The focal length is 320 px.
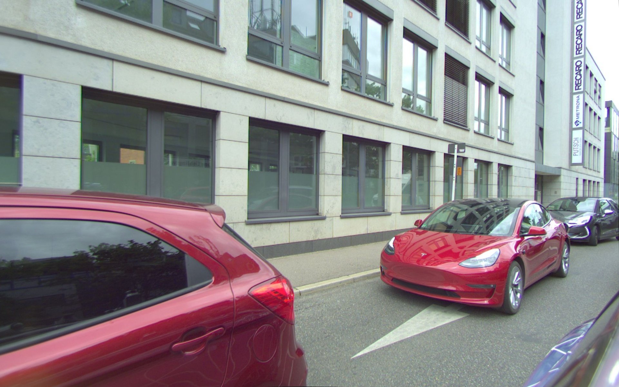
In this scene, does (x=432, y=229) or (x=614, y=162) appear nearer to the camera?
(x=432, y=229)

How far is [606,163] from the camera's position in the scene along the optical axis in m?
36.0

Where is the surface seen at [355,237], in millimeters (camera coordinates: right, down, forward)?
(1305, 1201, 8357)

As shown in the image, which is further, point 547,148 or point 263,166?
point 547,148

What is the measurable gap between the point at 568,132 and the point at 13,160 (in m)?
31.3

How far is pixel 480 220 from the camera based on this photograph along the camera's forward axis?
5.97m

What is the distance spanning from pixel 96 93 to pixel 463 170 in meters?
10.5

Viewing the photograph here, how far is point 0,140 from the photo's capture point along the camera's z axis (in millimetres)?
4188

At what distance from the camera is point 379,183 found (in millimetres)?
9422

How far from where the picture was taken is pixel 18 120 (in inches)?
166

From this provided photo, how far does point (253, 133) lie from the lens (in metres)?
9.41

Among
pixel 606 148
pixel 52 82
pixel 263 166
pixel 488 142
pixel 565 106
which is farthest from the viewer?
pixel 606 148

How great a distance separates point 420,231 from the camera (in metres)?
5.23

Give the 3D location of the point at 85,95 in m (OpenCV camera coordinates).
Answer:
(-3.23, -1.33, 4.69)

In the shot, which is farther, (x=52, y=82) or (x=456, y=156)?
(x=456, y=156)

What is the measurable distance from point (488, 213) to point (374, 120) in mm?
3645

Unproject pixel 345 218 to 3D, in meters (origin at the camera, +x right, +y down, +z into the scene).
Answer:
(1.01, 0.70, 8.12)

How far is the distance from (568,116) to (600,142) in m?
15.2

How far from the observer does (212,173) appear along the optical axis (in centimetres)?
596

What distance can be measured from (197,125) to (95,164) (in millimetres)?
3678

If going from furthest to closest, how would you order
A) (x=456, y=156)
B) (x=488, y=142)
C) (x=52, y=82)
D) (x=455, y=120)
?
(x=488, y=142) > (x=455, y=120) > (x=456, y=156) > (x=52, y=82)

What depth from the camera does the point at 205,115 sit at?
19.3 feet

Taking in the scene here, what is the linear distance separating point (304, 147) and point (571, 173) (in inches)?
955
